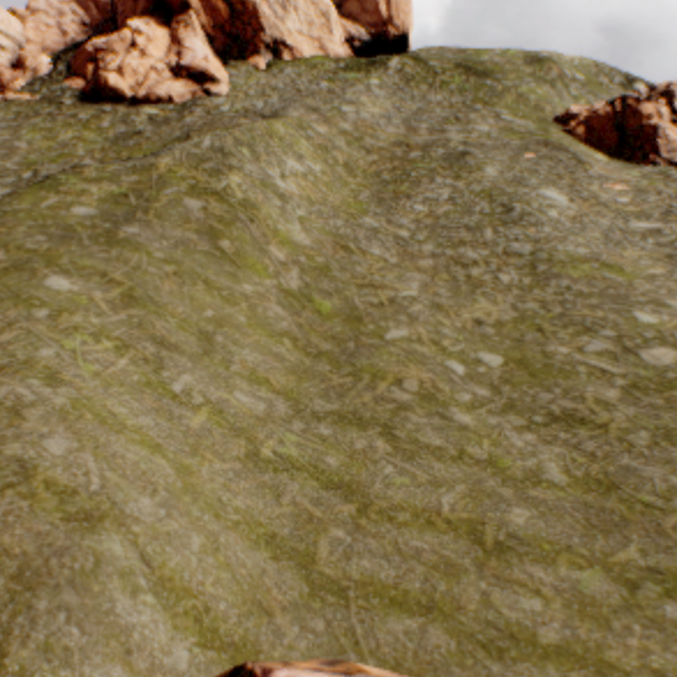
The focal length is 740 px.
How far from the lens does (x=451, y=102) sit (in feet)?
208

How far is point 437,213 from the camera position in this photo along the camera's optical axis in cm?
3952

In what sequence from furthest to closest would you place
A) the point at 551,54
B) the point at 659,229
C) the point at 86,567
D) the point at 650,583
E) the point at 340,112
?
the point at 551,54, the point at 340,112, the point at 659,229, the point at 650,583, the point at 86,567

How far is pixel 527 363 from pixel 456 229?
43.3 ft

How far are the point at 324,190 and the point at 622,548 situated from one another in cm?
2748

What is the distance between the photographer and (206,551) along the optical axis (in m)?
14.3

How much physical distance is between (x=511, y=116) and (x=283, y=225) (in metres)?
34.5

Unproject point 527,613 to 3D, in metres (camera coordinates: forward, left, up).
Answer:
(14.66, -3.79, -5.57)

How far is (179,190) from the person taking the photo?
32.5 metres

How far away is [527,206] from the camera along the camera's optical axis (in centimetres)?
3960

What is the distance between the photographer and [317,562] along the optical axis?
50.8 ft

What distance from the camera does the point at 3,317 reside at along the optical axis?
800 inches

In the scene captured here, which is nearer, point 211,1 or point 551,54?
point 211,1

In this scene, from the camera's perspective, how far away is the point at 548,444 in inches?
830

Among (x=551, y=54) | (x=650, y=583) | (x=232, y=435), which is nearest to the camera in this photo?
(x=650, y=583)

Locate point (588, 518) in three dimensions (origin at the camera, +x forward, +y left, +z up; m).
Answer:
(17.91, -6.00, -4.42)

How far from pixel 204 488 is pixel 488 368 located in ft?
41.2

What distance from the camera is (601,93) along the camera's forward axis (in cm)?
7190

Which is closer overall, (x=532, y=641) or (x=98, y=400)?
(x=532, y=641)

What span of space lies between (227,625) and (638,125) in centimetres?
5011

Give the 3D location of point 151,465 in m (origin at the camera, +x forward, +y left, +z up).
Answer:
(15.66, 4.08, -2.79)

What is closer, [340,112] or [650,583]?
[650,583]

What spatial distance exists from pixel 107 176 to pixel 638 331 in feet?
76.3
